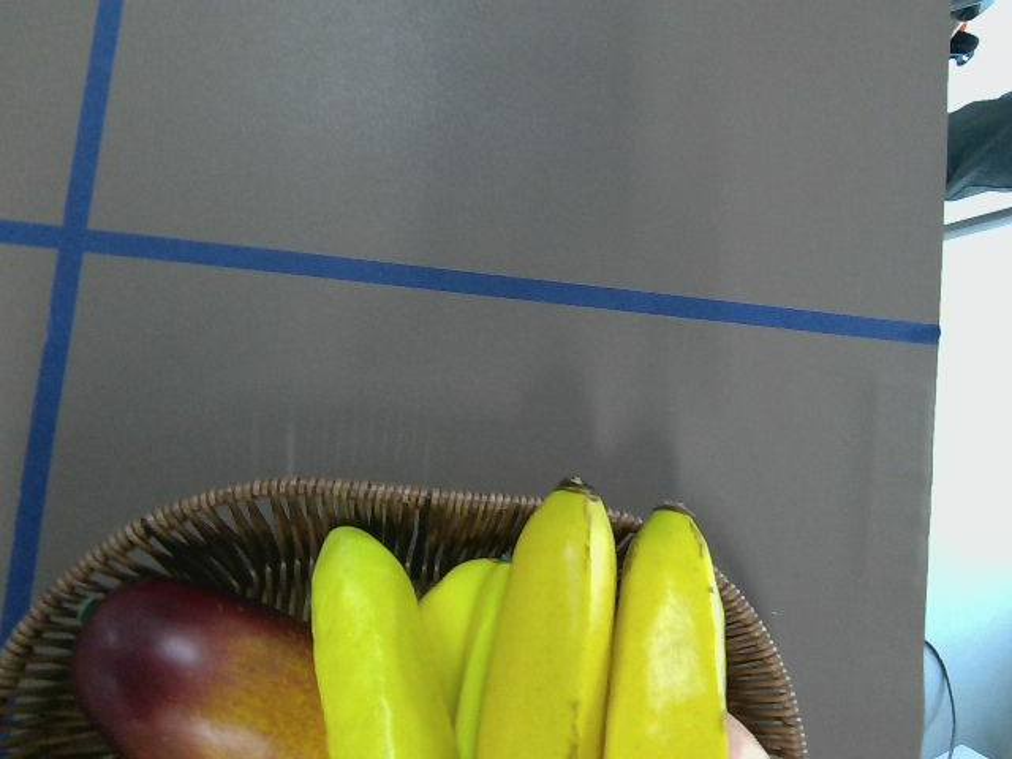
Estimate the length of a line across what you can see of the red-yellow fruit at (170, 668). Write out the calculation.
Actual size ≈ 8.2 cm
Edges: (70, 668), (312, 668)
Size in the image = 312 − 70 = 242 px
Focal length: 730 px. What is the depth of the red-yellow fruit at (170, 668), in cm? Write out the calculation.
Depth = focal length × actual size / size in the image = 730 × 8.2 / 242 = 24.7 cm
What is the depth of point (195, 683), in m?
0.244
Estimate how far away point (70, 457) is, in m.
0.305
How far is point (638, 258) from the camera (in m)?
0.344
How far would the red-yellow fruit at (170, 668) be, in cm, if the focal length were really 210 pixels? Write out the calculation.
Depth = focal length × actual size / size in the image = 210 × 8.2 / 242 = 7.1 cm
